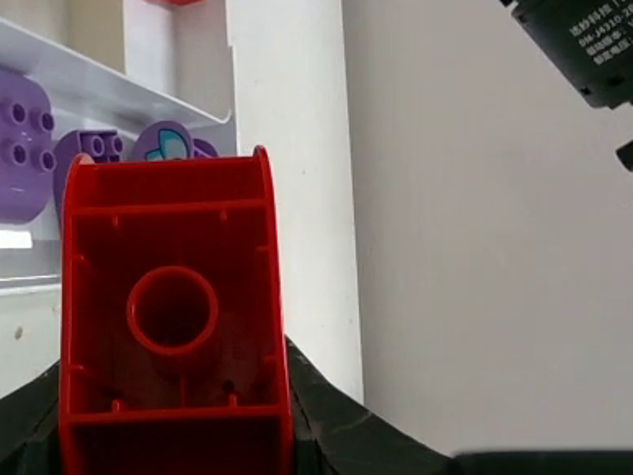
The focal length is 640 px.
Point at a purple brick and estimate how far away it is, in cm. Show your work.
Pixel: (5, 111)
Endpoints: (6, 70), (9, 222)
Span in the image = sqrt((9 - 6)^2 + (222 - 70)^2) = 152 px
True span: about 5.9 cm
Depth = focal length * true span / span in the image = 640 * 5.9 / 152 = 24.8 cm
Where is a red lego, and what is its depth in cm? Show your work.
Pixel: (177, 436)
Endpoints: (63, 353), (282, 335)
Span in the image = sqrt((282 - 63)^2 + (353 - 335)^2) = 220 px
True span: about 3.4 cm
Depth = focal length * true span / span in the image = 640 * 3.4 / 220 = 9.9 cm
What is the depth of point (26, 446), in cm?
8.0
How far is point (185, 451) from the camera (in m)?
0.099
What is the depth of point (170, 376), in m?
0.104
